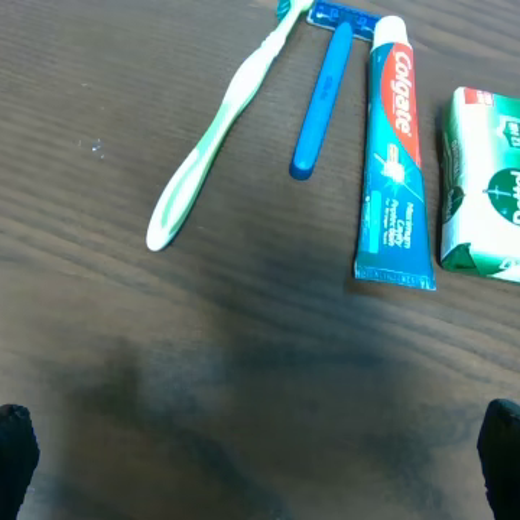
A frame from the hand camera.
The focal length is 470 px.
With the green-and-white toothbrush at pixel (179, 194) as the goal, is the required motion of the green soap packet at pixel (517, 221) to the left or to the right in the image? left
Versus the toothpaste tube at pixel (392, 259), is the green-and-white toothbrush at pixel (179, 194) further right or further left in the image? left
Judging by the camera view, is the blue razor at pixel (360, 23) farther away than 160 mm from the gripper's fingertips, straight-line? Yes.
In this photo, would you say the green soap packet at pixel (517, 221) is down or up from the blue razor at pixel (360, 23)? down
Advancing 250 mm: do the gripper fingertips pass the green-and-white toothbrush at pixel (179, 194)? Yes.
